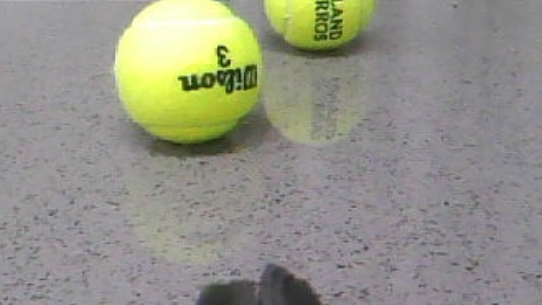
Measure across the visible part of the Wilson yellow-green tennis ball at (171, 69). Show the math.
Real size ~ 6.7 cm
Edges: (114, 69), (262, 69)
Size in pixels = 262 - 114 = 148 px
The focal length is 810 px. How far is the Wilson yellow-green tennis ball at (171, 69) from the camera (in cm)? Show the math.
Distance = focal length * real size / size in pixels = 810 * 6.7 / 148 = 36.7 cm
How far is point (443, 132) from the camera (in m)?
0.395
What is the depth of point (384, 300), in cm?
26.6
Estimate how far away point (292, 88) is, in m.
0.457
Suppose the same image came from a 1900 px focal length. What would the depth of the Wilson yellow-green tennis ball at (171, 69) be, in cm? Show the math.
Distance = focal length * real size / size in pixels = 1900 * 6.7 / 148 = 86.0 cm
